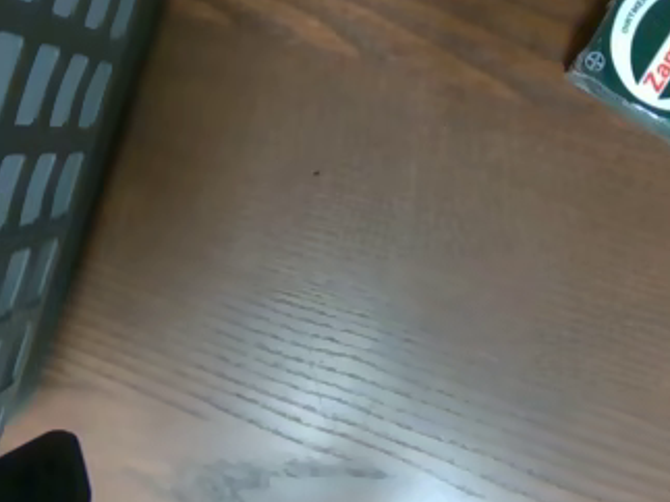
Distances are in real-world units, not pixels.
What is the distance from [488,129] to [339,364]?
0.126 metres

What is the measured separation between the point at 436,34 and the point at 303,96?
0.065 m

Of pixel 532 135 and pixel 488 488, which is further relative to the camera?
pixel 488 488

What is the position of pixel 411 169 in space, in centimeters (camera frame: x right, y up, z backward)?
(3.5, 3.7, -29.9)

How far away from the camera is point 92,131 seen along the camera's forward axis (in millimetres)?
275

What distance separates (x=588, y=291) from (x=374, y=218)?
0.101m

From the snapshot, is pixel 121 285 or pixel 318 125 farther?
pixel 121 285

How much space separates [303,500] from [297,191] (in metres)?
0.146

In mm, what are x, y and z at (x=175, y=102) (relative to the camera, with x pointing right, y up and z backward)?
(-71, 67, -313)

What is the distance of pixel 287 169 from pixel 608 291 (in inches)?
6.08

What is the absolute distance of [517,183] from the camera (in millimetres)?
292

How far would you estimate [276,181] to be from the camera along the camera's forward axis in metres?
0.309

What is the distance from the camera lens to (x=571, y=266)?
292 millimetres

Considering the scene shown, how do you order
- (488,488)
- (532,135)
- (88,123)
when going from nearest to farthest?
(88,123), (532,135), (488,488)

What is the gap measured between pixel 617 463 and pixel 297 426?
0.148 m

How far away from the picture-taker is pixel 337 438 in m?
0.318

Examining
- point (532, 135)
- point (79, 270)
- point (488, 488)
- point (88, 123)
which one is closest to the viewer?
point (88, 123)

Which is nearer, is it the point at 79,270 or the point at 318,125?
the point at 318,125

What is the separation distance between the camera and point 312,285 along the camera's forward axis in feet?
1.023

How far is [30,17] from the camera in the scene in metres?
0.199

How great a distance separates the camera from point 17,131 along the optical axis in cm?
21.7

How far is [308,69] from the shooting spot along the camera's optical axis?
11.87 inches

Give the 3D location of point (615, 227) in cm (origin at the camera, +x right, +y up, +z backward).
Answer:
(12.4, 1.1, -28.7)
